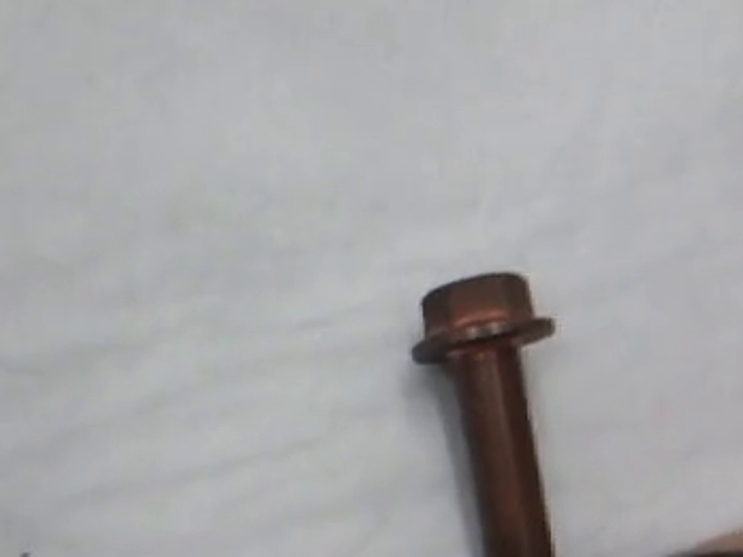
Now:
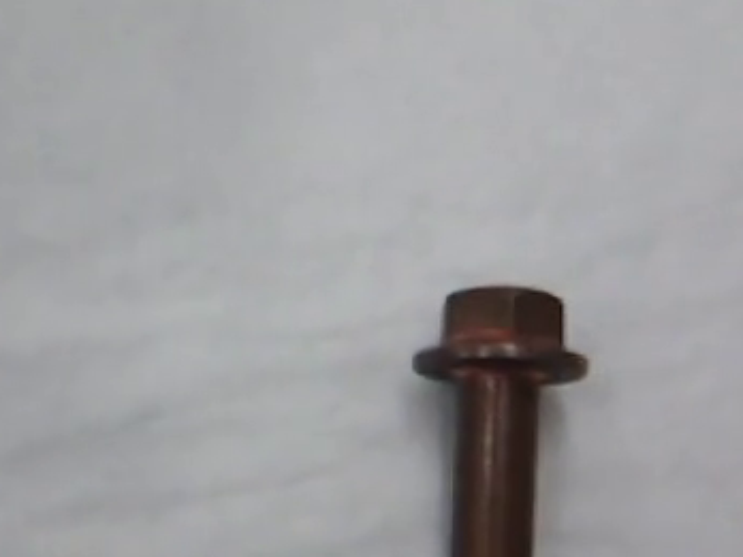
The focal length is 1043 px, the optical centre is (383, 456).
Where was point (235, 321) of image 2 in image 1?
[227, 317]
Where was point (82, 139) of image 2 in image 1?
[76, 164]
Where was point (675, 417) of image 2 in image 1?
[607, 377]
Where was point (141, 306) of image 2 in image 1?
[143, 308]
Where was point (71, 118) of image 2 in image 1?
[65, 145]
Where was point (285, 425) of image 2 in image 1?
[277, 405]
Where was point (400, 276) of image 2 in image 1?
[367, 270]
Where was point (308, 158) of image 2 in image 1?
[279, 172]
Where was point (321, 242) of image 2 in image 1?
[296, 244]
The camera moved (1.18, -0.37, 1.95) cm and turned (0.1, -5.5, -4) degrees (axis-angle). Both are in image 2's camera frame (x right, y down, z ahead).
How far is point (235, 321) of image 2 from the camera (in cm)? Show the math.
Same point in image 1: (227, 317)
Lens distortion: small
With the camera's turn undone = (227, 317) rotated by (-0.1, 5.5, 4) degrees = (338, 313)
Disparity in x = 338 − 235 = 103 px
Pixels from centre = 338 − 383 = -45 px
Depth = (focal length × move right − pixels from centre × move ahead) ÷ disparity = (1043 × 1.18 − (-45) × 1.95) ÷ 103 = (1230.74 − (-87.75)) ÷ 103 = 1318.49 ÷ 103 = 12.8 cm
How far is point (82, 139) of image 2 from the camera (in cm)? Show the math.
Same point in image 1: (76, 164)
Lens distortion: small
With the camera's turn undone = (76, 164) rotated by (-0.1, 5.5, 4) degrees = (203, 156)
Disparity in x = 203 − 82 = 121 px
Pixels from centre = 203 − 383 = -180 px
Depth = (focal length × move right − pixels from centre × move ahead) ÷ disparity = (1043 × 1.18 − (-180) × 1.95) ÷ 121 = (1230.74 − (-351)) ÷ 121 = 1581.74 ÷ 121 = 13.1 cm
